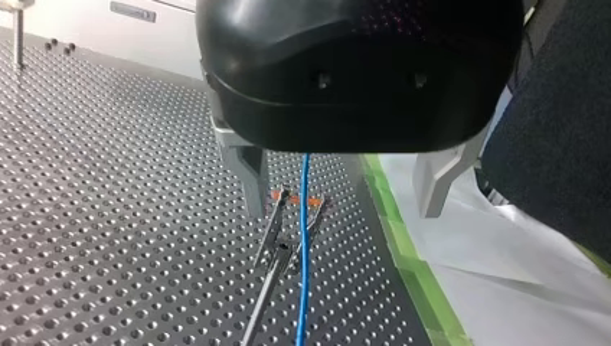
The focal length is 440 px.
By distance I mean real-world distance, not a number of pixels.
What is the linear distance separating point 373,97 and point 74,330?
330mm

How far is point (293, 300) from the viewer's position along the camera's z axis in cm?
42.3

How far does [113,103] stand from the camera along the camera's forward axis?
657 millimetres

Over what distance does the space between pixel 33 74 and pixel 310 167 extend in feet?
1.427

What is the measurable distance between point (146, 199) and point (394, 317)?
0.968 ft

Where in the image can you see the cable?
(303, 289)

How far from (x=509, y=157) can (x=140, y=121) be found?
0.700 metres

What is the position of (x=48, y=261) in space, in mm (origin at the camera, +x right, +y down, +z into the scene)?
(-221, 63, 370)

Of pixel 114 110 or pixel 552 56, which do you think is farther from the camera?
pixel 552 56

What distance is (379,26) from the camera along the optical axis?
0.072 m

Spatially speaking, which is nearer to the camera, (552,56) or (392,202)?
(392,202)

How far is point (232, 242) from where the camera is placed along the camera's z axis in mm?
471

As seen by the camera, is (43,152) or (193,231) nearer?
(193,231)

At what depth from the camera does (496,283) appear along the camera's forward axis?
0.577 meters

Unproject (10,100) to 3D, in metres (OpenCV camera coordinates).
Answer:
(-0.390, -0.113, 0.570)

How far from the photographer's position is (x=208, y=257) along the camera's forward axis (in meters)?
0.437

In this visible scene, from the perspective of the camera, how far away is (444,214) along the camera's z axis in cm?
72.7

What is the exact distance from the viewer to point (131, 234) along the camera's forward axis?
431 mm
